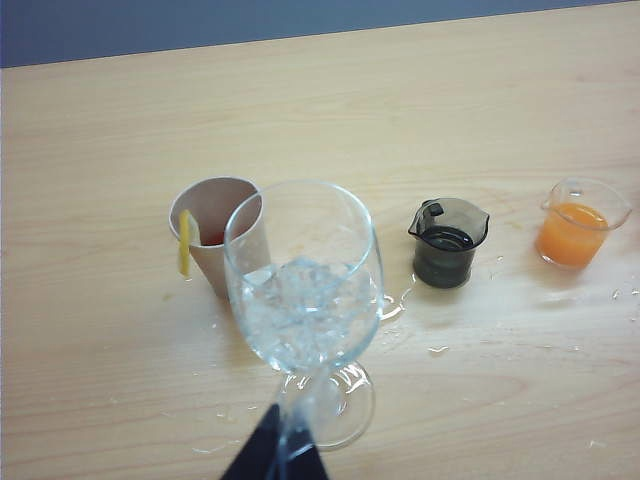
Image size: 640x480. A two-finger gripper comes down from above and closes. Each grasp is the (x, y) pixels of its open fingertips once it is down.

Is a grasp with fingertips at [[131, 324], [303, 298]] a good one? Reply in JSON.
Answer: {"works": false, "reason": "finger_hits_object"}

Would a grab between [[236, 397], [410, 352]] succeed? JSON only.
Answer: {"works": false, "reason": "slips"}

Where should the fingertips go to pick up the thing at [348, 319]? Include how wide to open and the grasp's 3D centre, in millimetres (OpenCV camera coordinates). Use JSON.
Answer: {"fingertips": [[226, 278], [387, 270]], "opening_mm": 90, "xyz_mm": [-12, 19, 252]}

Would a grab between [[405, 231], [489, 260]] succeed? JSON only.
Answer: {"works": true}

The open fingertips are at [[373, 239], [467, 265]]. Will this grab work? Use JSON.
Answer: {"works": false, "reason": "finger_hits_object"}

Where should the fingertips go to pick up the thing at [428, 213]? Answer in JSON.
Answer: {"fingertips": [[399, 238], [491, 258]]}

